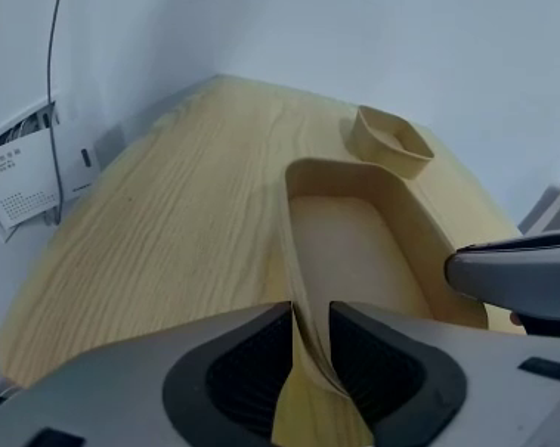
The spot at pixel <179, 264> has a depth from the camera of 16.2 cm.
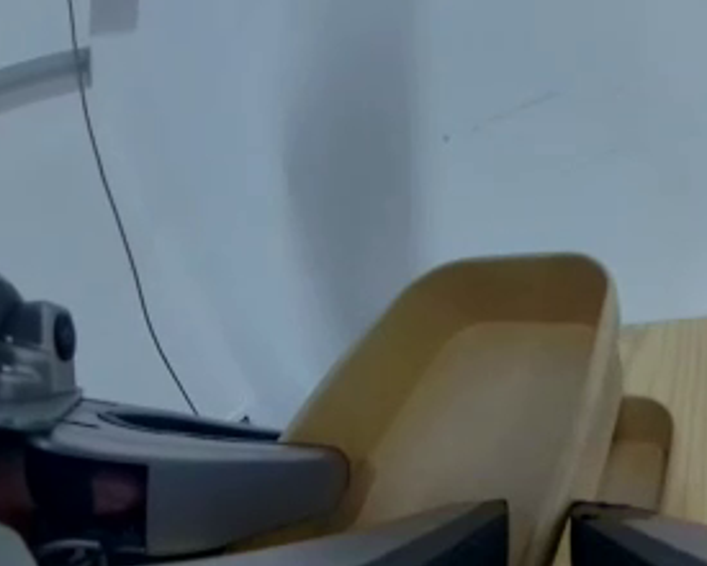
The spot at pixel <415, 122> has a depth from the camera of 40.4 cm.
